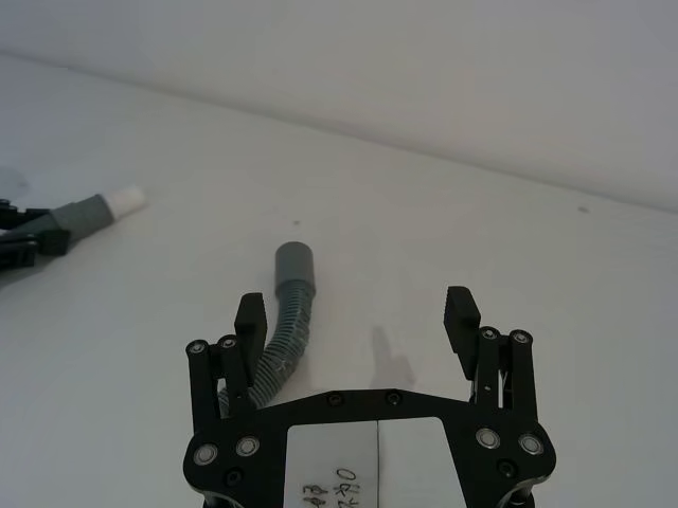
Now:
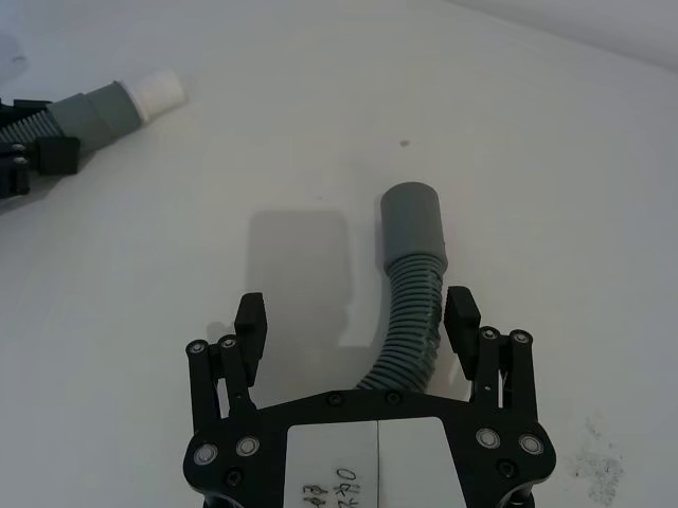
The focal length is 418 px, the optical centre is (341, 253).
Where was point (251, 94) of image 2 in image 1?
[191, 199]
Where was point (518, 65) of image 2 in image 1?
[371, 173]
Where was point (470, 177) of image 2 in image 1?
[337, 242]
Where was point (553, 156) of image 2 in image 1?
[392, 226]
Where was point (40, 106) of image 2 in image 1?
[44, 212]
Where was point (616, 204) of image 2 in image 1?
[431, 253]
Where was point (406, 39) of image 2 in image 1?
[297, 161]
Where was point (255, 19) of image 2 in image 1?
[194, 152]
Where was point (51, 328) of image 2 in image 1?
[46, 352]
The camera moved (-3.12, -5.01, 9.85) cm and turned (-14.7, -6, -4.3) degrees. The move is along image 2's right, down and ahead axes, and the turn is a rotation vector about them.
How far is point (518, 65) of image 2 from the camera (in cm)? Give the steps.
Same point in image 1: (371, 173)
Lens distortion: small
With the camera's turn undone = (371, 173) rotated by (14.7, 6, 4.3) degrees = (431, 56)
Disparity in x = 431 - 518 = -87 px
Pixels from centre = 431 - 341 = 90 px
Depth = (focal length · move right - pixels from centre · move ahead) / disparity = (418 · (-3.12) - 90 · 9.85) / (-87) = (-1304.16 - 886.5) / (-87) = -2190.66 / (-87) = 25.2 cm
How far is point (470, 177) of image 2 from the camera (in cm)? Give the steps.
Same point in image 1: (337, 242)
Lens distortion: small
With the camera's turn undone = (337, 242) rotated by (14.7, 6, 4.3) degrees = (387, 133)
Disparity in x = 387 - 470 = -83 px
Pixels from centre = 387 - 341 = 46 px
Depth = (focal length · move right - pixels from centre · move ahead) / disparity = (418 · (-3.12) - 46 · 9.85) / (-83) = (-1304.16 - 453.1) / (-83) = -1757.26 / (-83) = 21.2 cm
